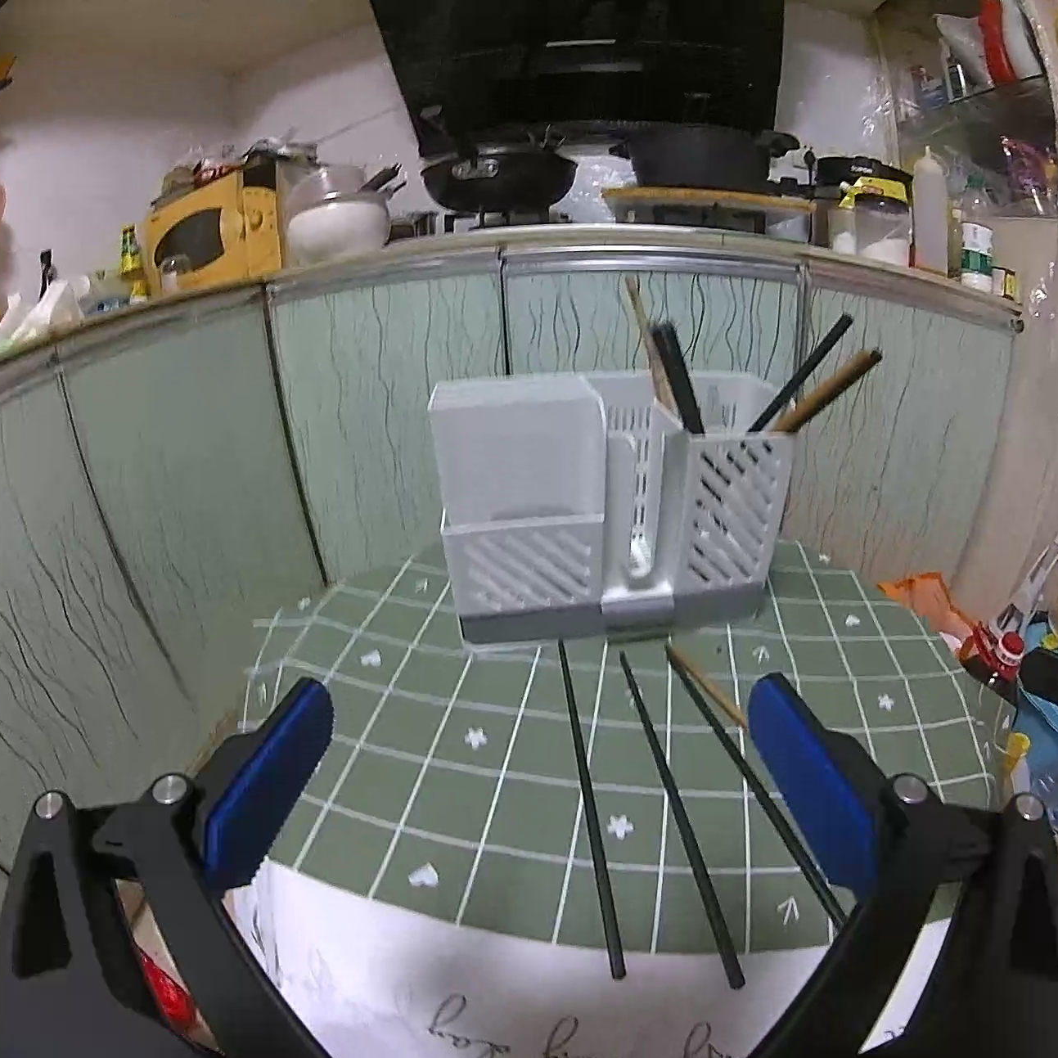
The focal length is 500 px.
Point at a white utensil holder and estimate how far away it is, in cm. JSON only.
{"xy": [681, 541], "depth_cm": 33.1}
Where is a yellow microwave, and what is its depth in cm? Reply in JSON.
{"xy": [226, 223], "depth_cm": 79.4}
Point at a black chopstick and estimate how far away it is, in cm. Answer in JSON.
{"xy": [658, 755], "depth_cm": 28.0}
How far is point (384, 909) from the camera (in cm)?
19.9
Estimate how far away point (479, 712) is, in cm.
31.8
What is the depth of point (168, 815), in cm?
5.5
